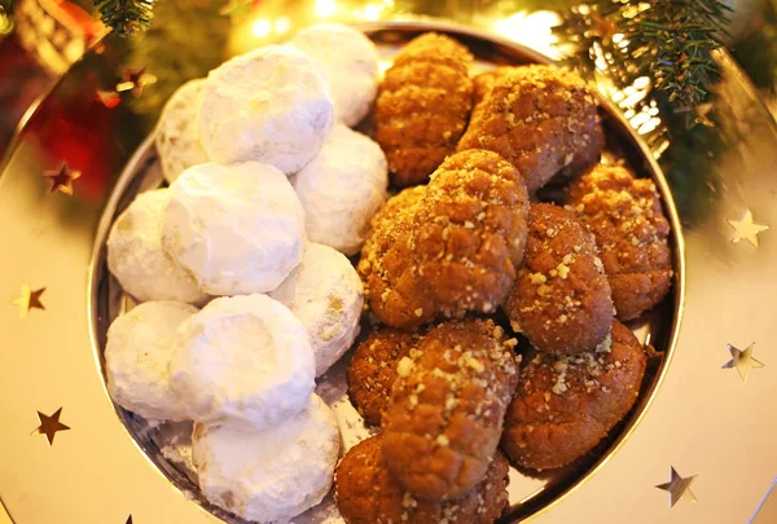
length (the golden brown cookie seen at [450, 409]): 6.2 cm
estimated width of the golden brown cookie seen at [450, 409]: 3.8 cm
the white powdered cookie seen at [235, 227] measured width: 5.0 cm
